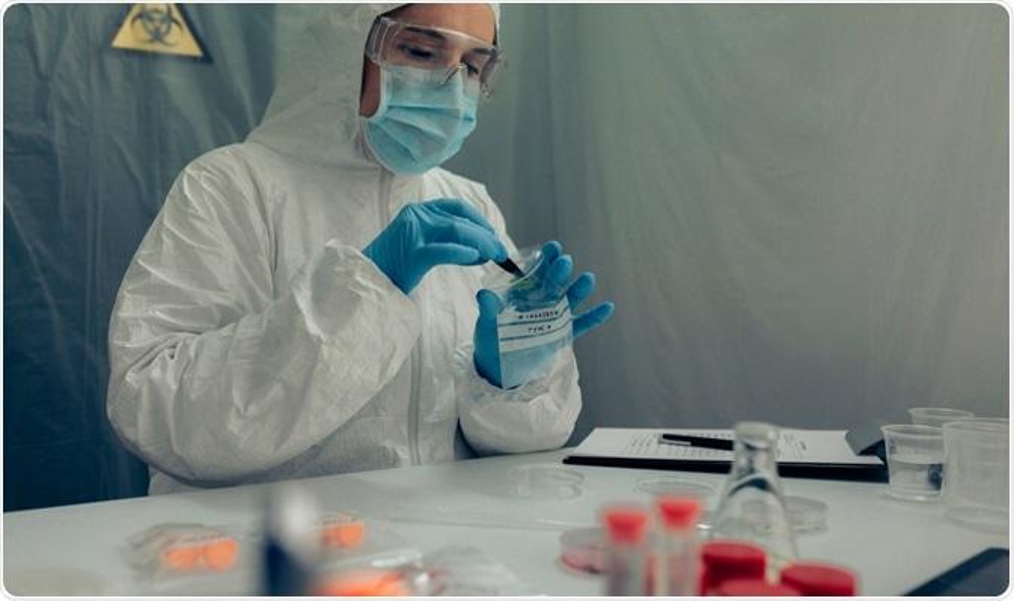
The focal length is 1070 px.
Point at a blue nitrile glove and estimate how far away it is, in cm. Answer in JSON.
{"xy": [555, 279], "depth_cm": 103.4}
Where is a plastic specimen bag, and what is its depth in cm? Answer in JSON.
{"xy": [531, 321], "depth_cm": 103.7}
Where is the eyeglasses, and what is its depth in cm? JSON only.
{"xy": [436, 53], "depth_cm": 113.1}
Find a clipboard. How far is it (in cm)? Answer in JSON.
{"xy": [720, 461], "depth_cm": 98.3}
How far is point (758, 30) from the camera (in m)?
1.415
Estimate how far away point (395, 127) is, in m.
1.150
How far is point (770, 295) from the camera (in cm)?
138.8
